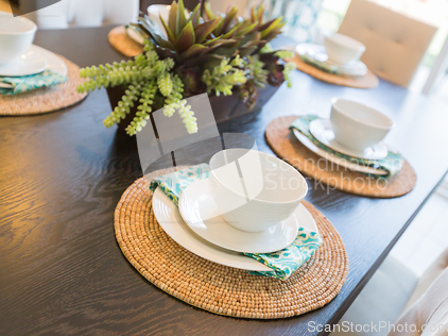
**How long would the round woven placemat located at x=223, y=278 be if I held it up to a ruler? Tell me briefly.**
0.337 m or so.

**What is the distance between the camera and the round woven placemat located at x=223, y=278? Answer in a sentence.**
The depth is 0.817 m.

**For my lab report, what is the width of the patterned cloth napkin located at x=271, y=259? Tell me briefly.**
Maybe 0.099 m.

**Give your best guess for how wide the white ceramic bowl located at x=255, y=188 is. Tell me briefly.**
Maybe 0.148 m.

**What's the camera depth reading for the white ceramic bowl located at x=255, y=188? Tell me briefly.**
Roughly 0.881 m from the viewpoint.

